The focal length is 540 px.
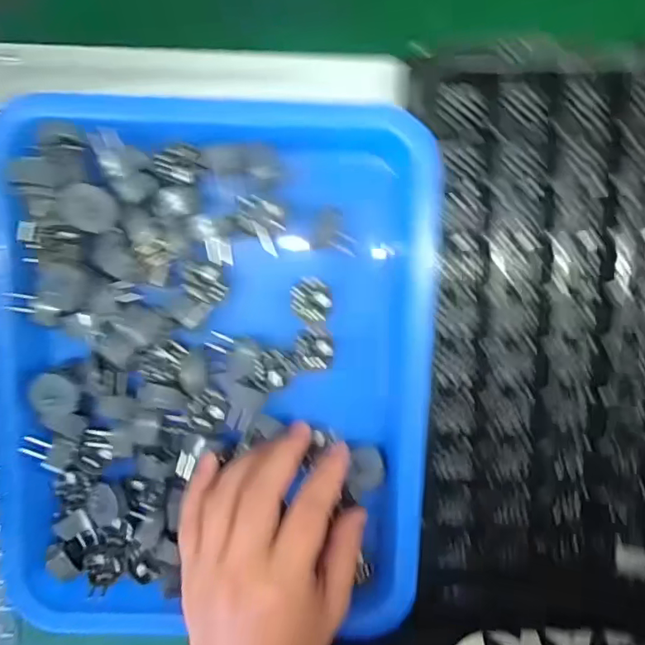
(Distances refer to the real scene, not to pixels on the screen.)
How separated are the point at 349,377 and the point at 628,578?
22.6 centimetres

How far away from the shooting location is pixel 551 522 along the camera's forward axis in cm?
36.0

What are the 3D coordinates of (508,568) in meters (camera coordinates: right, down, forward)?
(0.123, 0.162, 0.353)

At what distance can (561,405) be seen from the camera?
0.356 metres

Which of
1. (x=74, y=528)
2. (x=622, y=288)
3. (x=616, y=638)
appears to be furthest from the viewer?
(x=74, y=528)

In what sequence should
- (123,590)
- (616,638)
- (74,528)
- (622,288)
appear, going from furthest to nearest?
(123,590) → (74,528) → (622,288) → (616,638)

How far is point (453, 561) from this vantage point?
1.171 ft

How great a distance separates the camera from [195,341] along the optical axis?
340 mm

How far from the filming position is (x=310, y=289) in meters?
0.337

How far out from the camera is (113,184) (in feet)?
1.037

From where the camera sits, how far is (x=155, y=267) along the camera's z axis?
1.056 feet

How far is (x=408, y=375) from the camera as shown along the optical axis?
1.082ft

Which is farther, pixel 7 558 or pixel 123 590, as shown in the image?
pixel 123 590

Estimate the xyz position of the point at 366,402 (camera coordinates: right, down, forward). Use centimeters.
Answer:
(2.9, 5.2, 35.1)

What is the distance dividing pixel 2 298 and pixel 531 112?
33.5 centimetres

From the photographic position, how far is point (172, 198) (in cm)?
32.2

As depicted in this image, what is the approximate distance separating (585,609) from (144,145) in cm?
39.9

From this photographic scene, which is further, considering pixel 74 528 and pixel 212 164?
pixel 74 528

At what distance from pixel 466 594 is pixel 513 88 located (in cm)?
32.0

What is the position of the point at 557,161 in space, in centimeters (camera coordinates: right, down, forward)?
(14.3, -9.8, 32.6)

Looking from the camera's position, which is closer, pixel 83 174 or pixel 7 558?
pixel 83 174

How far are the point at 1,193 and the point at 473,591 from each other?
0.382 meters

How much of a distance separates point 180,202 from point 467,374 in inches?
8.39
